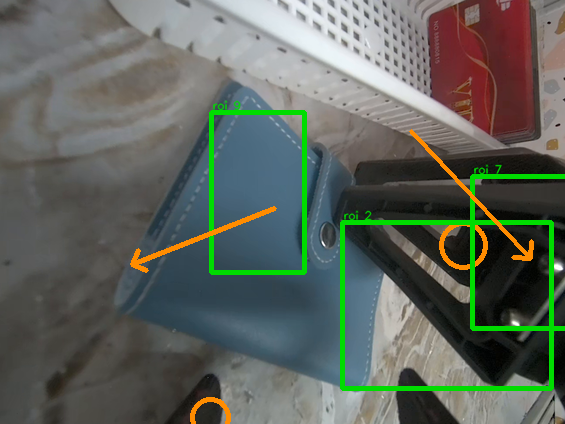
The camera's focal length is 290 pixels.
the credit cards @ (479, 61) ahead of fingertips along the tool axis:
153 mm.
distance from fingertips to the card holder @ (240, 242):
50 mm.
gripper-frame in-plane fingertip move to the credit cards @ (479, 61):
Right: 114 mm, up: 90 mm.
